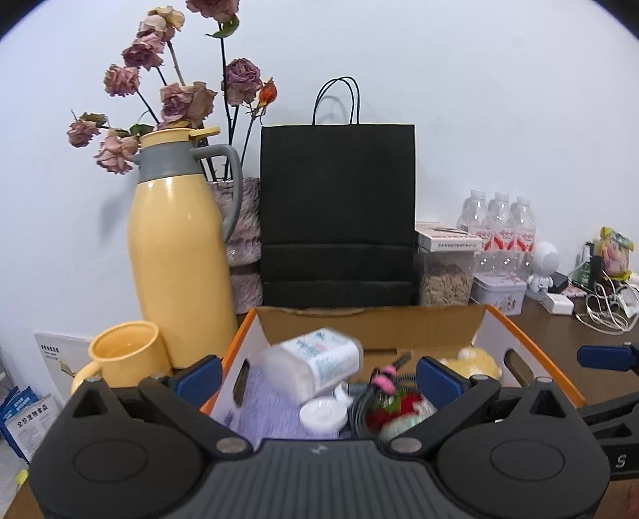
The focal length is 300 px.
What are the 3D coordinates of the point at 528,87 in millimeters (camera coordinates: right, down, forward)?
(485, -470, 440)

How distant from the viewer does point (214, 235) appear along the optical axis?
354mm

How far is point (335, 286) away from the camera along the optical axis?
504mm

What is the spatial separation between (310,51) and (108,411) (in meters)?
0.641

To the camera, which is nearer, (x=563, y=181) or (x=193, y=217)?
(x=193, y=217)

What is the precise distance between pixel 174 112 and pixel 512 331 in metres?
0.533

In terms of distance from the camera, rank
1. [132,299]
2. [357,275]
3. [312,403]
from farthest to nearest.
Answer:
[132,299] → [357,275] → [312,403]

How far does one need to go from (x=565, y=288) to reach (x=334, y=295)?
1.965 feet

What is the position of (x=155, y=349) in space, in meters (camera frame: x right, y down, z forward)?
(-0.187, 0.069, 0.296)

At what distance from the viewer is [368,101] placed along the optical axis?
0.491m

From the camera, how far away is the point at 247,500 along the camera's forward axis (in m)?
0.042

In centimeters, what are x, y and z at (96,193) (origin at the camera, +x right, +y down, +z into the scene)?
(-55.8, -23.8, 55.5)

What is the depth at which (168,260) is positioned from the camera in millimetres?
321

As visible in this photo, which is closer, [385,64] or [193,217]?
[193,217]

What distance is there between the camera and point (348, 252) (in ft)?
1.595

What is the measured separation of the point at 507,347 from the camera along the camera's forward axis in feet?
1.025

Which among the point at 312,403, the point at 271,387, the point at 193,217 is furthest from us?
the point at 193,217

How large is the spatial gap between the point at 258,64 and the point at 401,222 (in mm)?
428

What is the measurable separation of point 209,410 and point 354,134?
0.428 metres

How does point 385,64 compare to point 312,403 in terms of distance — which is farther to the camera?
point 385,64

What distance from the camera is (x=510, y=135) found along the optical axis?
0.492 m

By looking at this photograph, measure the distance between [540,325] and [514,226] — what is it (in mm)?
220

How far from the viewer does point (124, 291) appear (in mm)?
643
